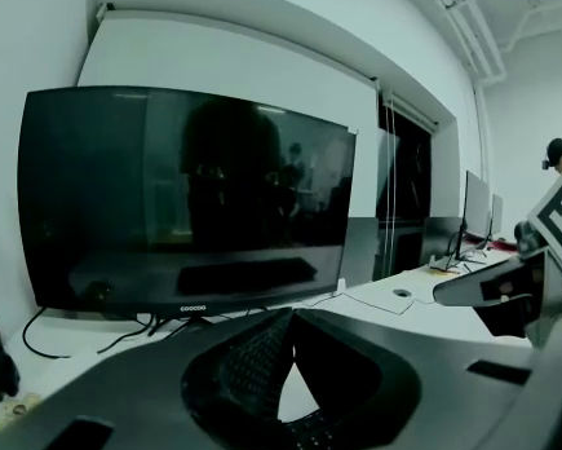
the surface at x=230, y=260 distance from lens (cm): 32
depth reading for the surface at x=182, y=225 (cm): 28
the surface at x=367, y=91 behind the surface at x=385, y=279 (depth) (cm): 13
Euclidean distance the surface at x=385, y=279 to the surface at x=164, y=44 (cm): 119
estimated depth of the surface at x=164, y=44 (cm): 46
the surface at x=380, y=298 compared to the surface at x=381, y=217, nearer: surface at x=380, y=298
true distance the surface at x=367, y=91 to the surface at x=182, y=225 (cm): 106
